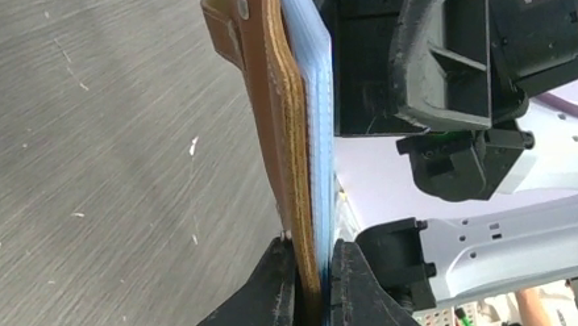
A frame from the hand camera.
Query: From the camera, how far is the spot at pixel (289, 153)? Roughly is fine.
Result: It's roughly 0.11 m from the lens.
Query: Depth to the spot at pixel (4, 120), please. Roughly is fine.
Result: 0.33 m.
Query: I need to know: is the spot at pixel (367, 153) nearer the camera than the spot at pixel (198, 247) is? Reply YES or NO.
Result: NO
